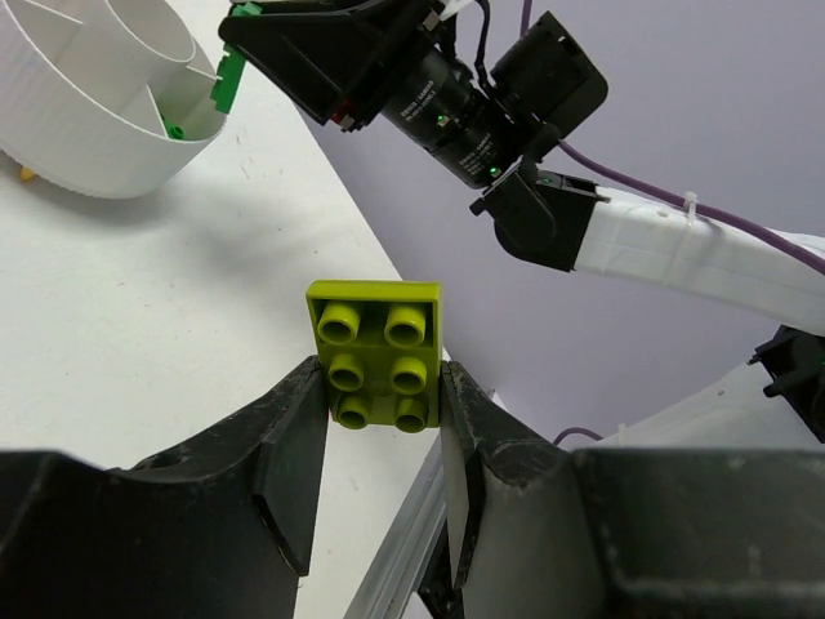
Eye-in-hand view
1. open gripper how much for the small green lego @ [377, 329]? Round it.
3 cm
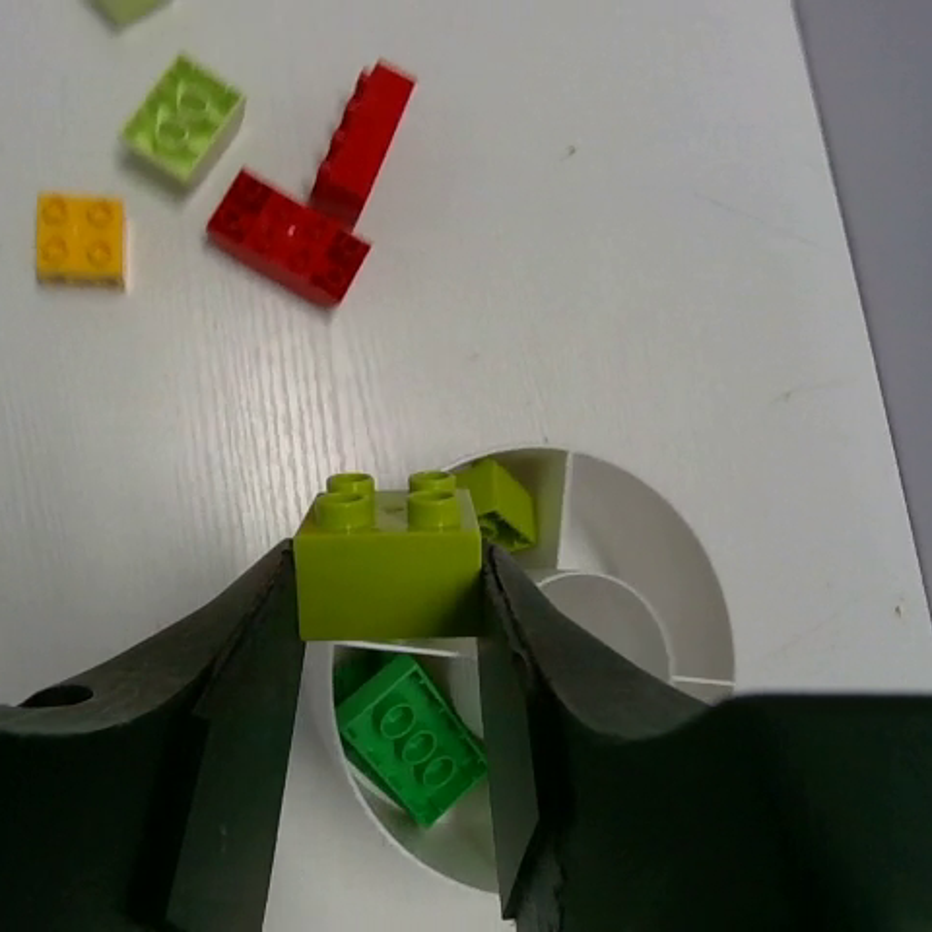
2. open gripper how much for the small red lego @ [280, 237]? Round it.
3 cm
